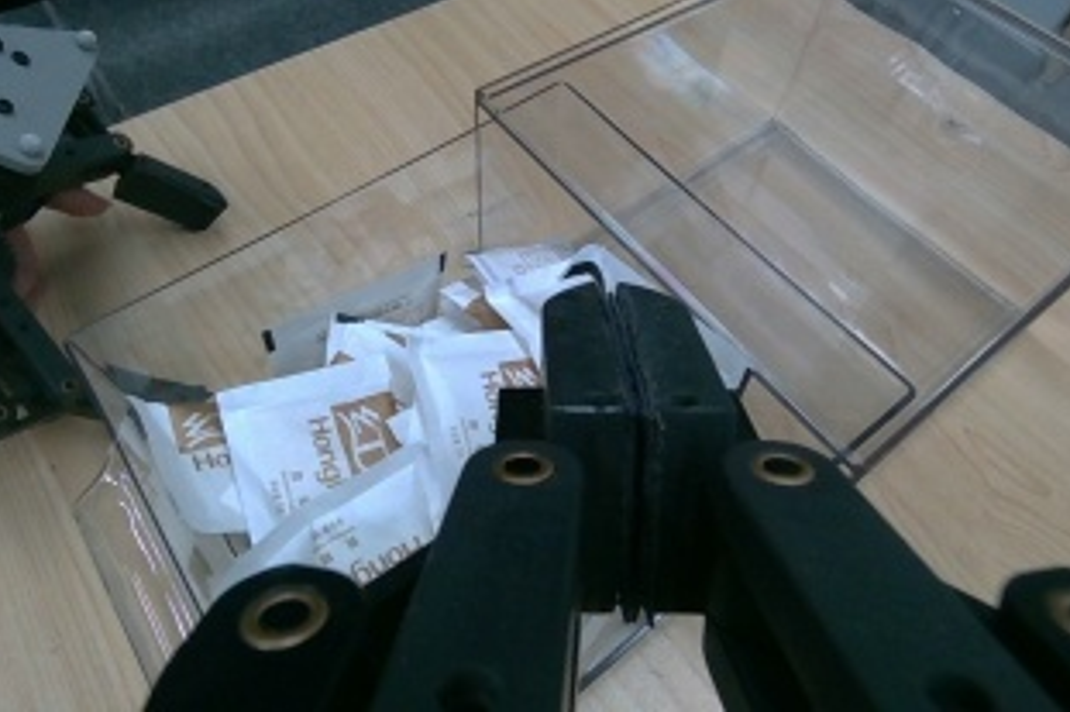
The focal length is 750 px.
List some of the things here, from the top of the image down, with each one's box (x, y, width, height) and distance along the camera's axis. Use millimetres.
white paper packet: [464, 241, 107, 44]; 264 mm
white paper packet: [265, 255, 179, 120]; 263 mm
white paper packet: [437, 279, 72, 51]; 262 mm
white paper packet: [409, 330, 131, 169]; 224 mm
white paper packet: [217, 354, 182, 189]; 212 mm
white paper packet: [210, 444, 227, 151]; 193 mm

